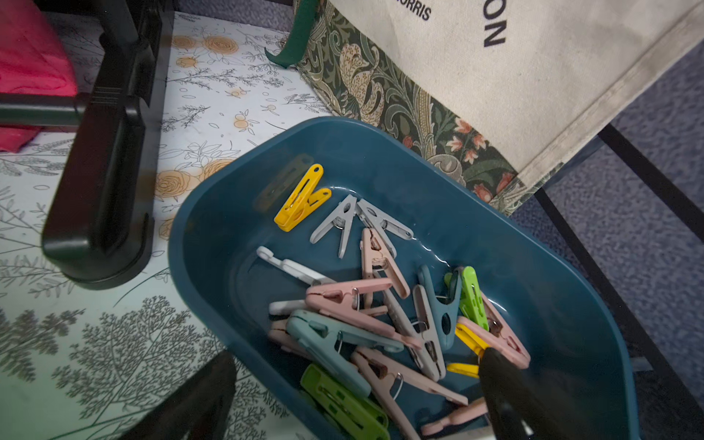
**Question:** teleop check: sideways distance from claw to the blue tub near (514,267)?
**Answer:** right: 0.115 metres

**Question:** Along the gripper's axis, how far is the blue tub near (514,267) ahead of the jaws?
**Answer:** 0.086 metres

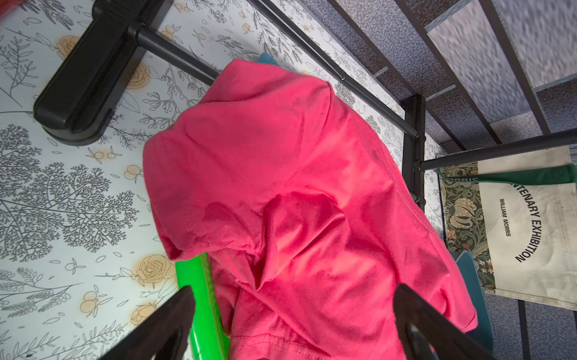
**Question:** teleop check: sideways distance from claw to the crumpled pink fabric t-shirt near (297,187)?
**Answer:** right: 0.006 metres

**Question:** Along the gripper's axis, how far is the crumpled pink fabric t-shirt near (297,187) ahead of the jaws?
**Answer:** 0.132 metres

